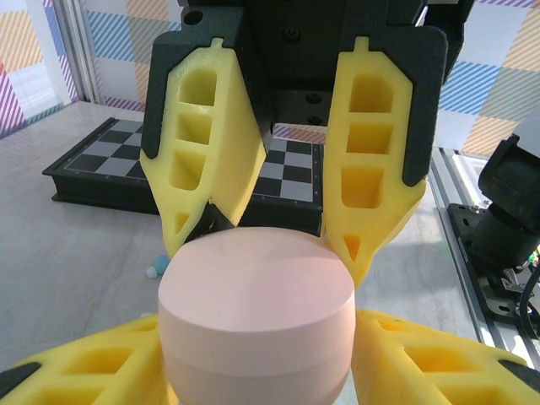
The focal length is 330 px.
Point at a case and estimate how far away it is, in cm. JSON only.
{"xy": [255, 320], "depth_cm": 6.1}
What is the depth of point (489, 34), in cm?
54.8
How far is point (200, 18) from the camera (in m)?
0.100
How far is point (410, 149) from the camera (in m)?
0.080
